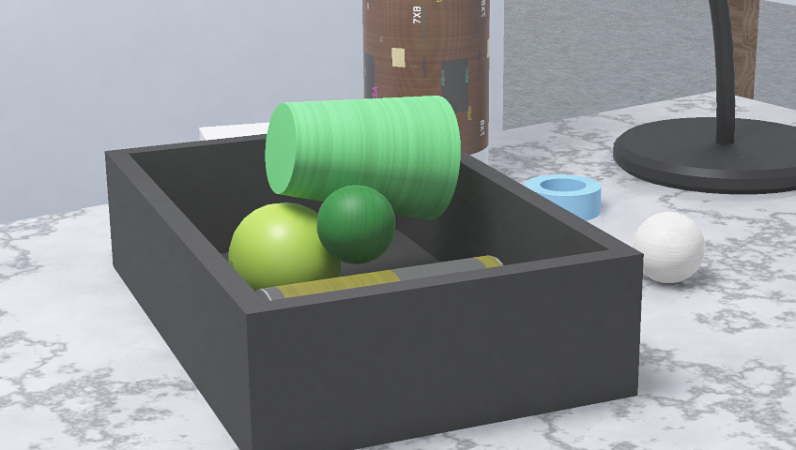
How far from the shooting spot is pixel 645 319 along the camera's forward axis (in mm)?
847

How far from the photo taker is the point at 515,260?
2.730ft

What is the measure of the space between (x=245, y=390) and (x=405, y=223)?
1.077 ft

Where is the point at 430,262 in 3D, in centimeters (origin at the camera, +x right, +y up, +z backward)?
(2.0, -2.3, -93.4)

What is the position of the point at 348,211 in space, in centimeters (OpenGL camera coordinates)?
(-2.6, 0.7, -79.0)

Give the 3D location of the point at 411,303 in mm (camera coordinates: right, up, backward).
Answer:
(6, -36, -684)

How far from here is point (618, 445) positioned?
2.282 feet

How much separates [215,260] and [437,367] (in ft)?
0.393

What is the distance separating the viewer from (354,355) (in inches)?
26.77

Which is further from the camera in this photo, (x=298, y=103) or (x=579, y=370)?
(x=298, y=103)

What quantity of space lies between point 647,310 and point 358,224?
18.5 cm

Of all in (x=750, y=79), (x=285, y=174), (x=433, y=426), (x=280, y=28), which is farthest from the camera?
(x=750, y=79)

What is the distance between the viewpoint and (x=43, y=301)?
883 mm

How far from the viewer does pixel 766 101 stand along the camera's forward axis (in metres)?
4.783

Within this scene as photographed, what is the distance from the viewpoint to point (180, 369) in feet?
2.575

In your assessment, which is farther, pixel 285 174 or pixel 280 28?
pixel 280 28

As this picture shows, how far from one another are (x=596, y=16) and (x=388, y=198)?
5587 mm

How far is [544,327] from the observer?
2.347ft

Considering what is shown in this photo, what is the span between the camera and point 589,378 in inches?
28.89

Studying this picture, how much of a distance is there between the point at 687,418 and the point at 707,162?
1.322ft

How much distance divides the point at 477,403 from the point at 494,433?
0.053ft

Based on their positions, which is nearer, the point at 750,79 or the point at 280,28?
the point at 280,28

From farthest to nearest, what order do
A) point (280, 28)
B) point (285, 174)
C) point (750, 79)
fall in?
point (750, 79) → point (280, 28) → point (285, 174)
